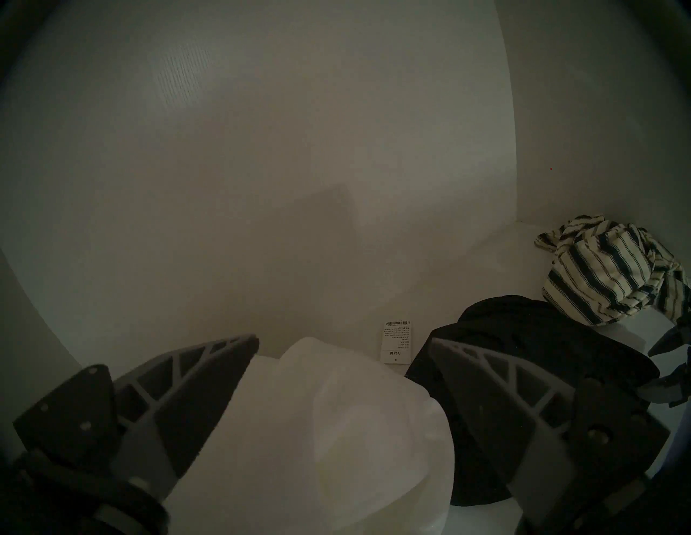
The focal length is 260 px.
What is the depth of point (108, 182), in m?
0.267
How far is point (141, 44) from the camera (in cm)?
22.9
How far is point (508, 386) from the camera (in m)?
0.069
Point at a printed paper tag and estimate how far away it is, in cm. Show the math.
Pixel: (397, 331)
Edges: (382, 342), (410, 342)
Apparent size = 410 - 382 = 28 px
Physical size ≈ 5.0 cm
Distance = focal length · physical size / apparent size = 260 · 5.0 / 28 = 46.4 cm
